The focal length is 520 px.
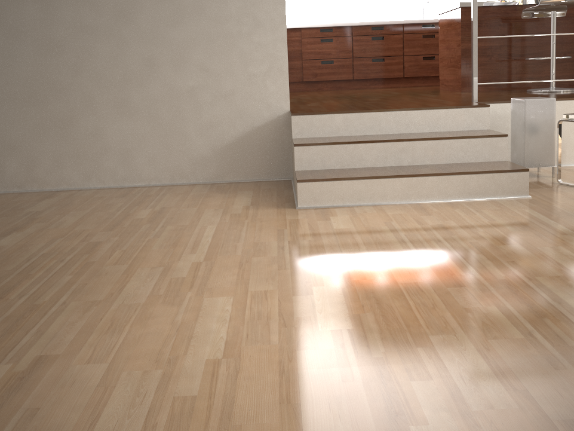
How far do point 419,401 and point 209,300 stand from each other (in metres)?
0.75

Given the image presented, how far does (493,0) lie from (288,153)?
4.79 m

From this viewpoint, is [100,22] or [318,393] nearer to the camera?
[318,393]

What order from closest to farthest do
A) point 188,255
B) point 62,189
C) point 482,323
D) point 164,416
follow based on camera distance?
point 164,416
point 482,323
point 188,255
point 62,189

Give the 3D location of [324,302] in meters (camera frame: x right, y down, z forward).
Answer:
(0.11, 0.26, 1.65)

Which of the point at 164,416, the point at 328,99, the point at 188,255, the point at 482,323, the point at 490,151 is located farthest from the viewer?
the point at 328,99

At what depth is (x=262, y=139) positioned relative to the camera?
3.36 m

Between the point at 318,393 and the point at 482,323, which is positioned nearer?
the point at 318,393

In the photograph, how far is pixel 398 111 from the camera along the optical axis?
3088 millimetres

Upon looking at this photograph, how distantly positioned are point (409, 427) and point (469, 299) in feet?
2.07

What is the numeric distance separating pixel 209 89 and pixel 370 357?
234 centimetres

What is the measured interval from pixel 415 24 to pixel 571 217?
4.29 m

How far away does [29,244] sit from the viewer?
2.35 m

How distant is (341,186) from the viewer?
2691mm

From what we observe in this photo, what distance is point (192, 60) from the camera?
3.22m

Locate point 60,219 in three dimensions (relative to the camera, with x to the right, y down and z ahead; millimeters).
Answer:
(-1156, 17, 2717)

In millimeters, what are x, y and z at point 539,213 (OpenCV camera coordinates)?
(1170, -10, 2441)

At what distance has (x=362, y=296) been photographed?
1682mm

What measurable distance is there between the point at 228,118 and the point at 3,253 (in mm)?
1550

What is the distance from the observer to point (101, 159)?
11.1ft

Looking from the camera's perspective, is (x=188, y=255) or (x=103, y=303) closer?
(x=103, y=303)

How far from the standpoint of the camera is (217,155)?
3.38m

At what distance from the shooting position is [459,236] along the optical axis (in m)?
2.18
